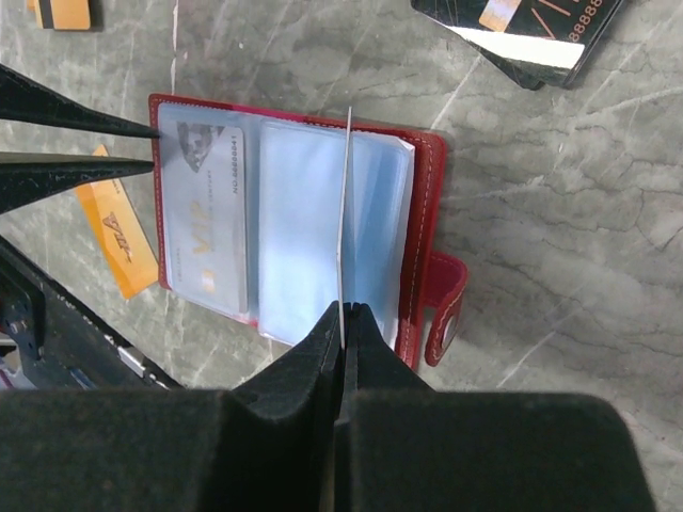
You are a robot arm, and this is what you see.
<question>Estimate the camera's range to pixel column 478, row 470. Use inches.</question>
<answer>1.1 inches.</answer>
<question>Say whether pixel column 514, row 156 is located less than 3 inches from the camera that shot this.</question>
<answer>Nope.</answer>
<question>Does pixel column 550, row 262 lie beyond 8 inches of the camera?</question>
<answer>Nope.</answer>
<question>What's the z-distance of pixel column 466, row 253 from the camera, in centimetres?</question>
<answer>15.9 centimetres.</answer>
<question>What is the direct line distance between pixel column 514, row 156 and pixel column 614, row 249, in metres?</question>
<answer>0.040 metres.</answer>
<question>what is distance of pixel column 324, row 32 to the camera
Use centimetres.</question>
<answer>16.9 centimetres.</answer>
